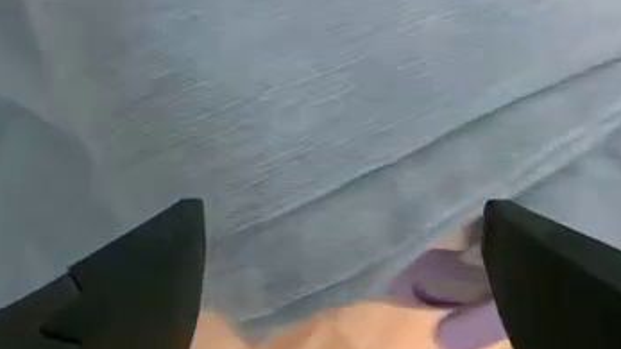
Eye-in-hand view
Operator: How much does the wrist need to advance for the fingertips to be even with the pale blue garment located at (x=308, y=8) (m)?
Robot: 0.057
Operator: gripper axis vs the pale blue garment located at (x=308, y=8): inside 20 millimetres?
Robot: No
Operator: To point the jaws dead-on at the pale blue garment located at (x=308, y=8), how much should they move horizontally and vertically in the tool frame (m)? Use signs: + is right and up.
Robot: -0.005, 0.031
